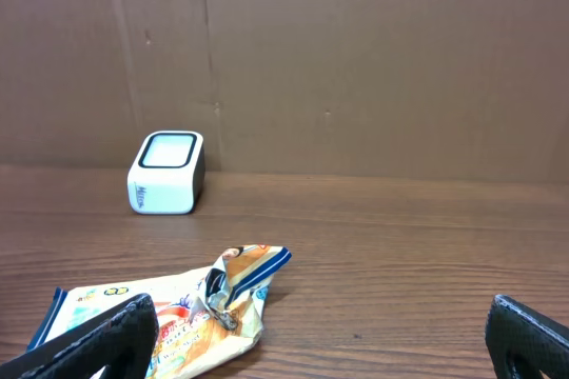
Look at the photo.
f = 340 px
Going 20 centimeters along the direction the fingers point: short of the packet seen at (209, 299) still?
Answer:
no
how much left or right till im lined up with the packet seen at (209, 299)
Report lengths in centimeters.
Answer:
Close to 9.0 centimeters left.
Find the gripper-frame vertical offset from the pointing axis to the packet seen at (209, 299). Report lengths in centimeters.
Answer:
Shift 12.5 centimeters down.
